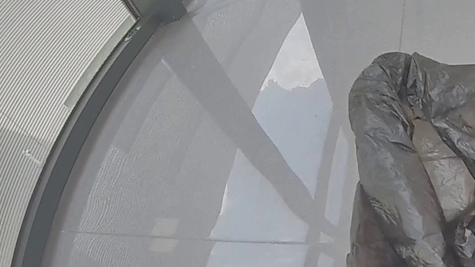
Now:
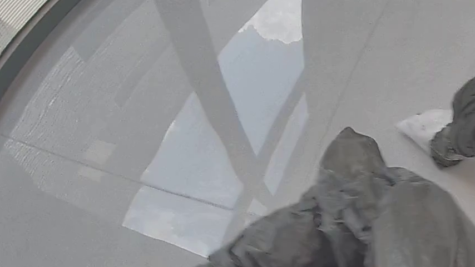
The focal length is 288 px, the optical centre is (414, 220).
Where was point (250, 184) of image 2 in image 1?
[314, 221]
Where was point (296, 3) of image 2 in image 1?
[305, 47]
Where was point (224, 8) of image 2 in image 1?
[243, 65]
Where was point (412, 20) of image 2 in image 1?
[426, 24]
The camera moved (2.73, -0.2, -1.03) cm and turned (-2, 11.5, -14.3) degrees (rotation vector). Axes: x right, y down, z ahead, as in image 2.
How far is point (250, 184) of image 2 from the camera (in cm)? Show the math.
Match in image 1: (314, 221)
Lens distortion: too large to triangulate
Depth by eye ~ 36.4 cm
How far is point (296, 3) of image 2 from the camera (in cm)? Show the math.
Match in image 1: (305, 47)
Lens distortion: too large to triangulate
Depth by eye ~ 49.5 cm
